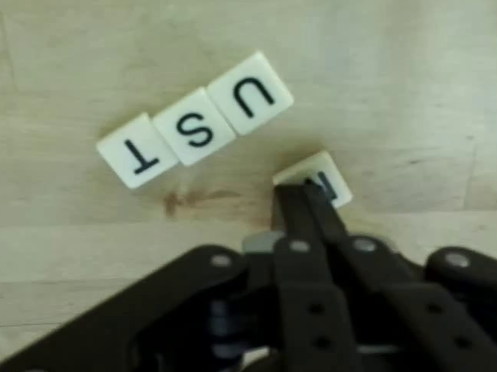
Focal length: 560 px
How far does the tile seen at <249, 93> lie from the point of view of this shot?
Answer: 15.8 cm
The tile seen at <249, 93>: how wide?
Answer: 1.9 cm
